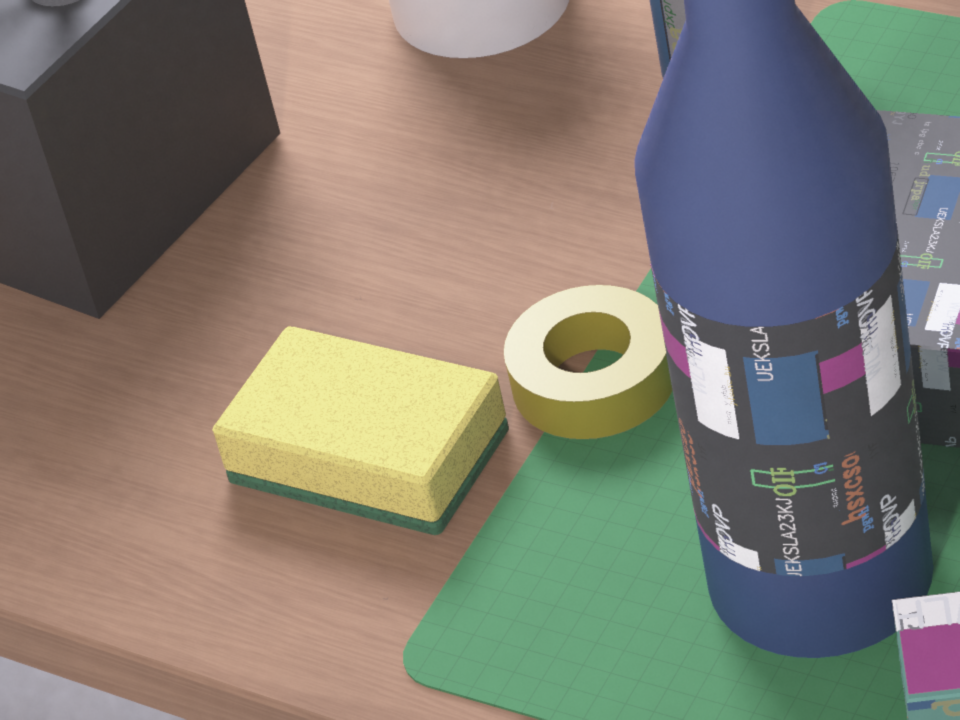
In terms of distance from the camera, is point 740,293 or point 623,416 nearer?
point 740,293

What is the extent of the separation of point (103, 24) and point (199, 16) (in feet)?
0.18

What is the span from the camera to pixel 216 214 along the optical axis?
1305mm

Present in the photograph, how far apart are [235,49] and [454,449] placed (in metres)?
0.22

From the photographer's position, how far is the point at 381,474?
1.15 meters

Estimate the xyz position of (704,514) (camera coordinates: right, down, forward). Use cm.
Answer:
(7.3, 5.0, 106.8)

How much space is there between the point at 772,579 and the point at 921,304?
125 millimetres

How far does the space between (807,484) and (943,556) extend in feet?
0.33

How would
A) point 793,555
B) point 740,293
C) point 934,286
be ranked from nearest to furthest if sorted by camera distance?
point 740,293 → point 793,555 → point 934,286

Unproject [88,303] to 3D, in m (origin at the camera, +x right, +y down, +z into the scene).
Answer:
(-0.150, -0.022, 1.265)

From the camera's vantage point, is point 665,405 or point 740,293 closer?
point 740,293

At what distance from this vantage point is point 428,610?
113.0 cm

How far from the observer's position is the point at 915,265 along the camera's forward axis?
3.754 ft

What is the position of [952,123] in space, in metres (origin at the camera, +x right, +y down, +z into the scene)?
(0.171, -0.086, 1.196)

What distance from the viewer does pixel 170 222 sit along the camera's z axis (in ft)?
4.23

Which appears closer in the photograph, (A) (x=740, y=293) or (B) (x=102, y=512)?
(A) (x=740, y=293)

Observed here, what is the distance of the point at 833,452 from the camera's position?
1022 mm

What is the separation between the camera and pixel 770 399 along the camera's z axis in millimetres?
1006

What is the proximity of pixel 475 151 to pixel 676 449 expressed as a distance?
195 mm

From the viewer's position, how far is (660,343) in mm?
1179

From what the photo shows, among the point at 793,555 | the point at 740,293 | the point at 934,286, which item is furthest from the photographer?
the point at 934,286

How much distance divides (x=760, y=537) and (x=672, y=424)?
131 millimetres

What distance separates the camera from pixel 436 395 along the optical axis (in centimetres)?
116.7
